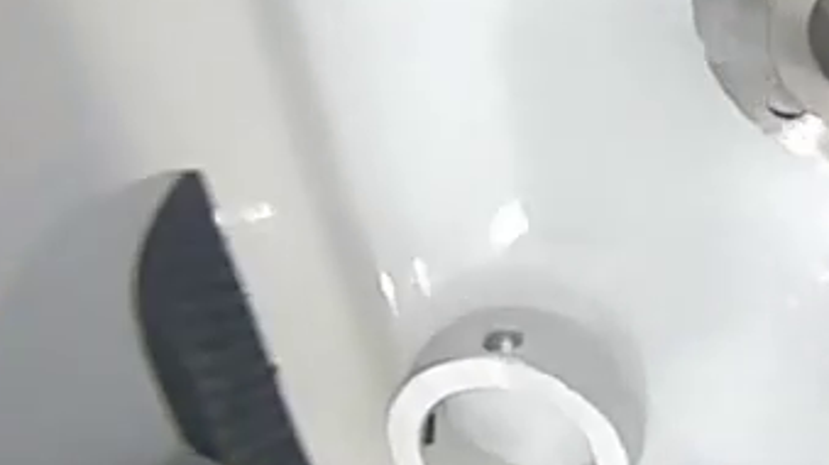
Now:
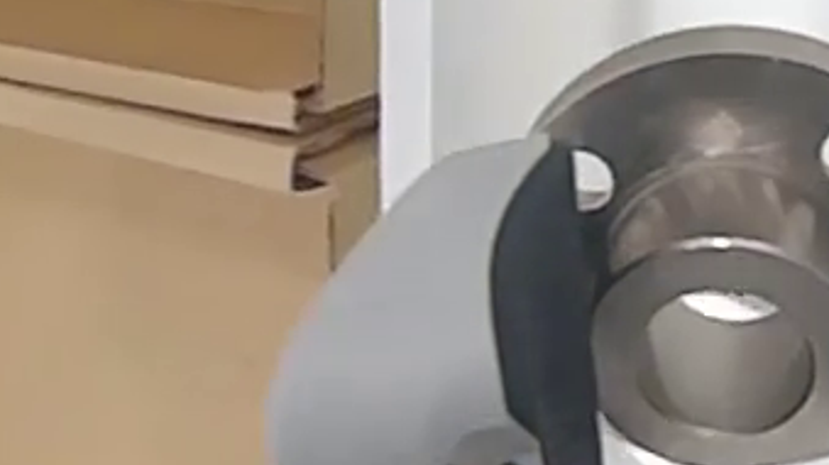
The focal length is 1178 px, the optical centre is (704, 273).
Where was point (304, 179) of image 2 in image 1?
out of view
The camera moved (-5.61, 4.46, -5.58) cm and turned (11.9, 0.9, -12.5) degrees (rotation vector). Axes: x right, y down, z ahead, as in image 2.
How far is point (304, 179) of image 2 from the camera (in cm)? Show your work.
Same point in image 1: out of view, so can't triangulate
Depth ≈ 21.7 cm
